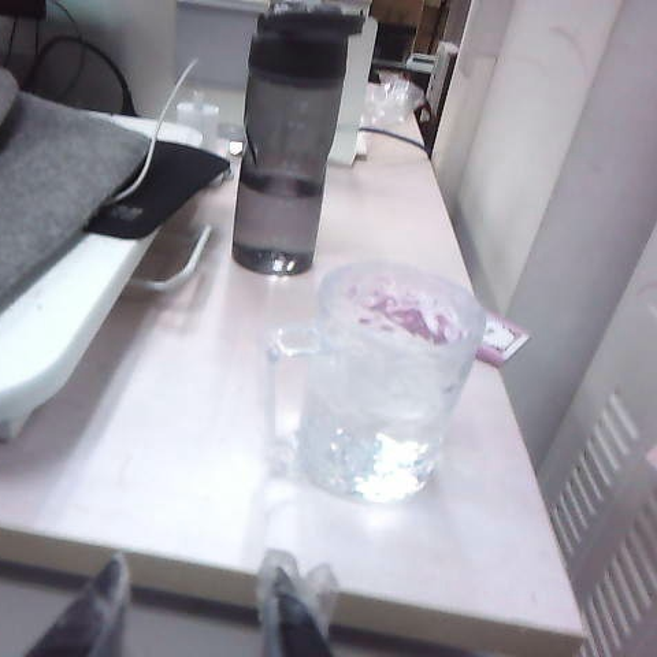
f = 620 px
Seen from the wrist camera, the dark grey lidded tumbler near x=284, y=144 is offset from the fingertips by 2.8 cm to the right.
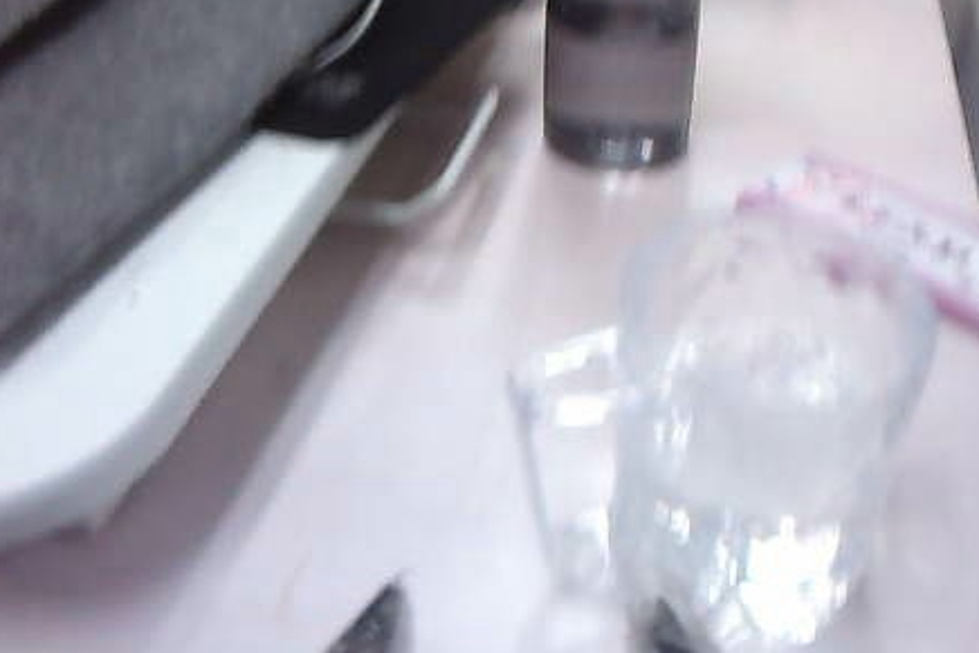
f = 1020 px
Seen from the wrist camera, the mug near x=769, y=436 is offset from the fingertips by 4.2 cm to the right.
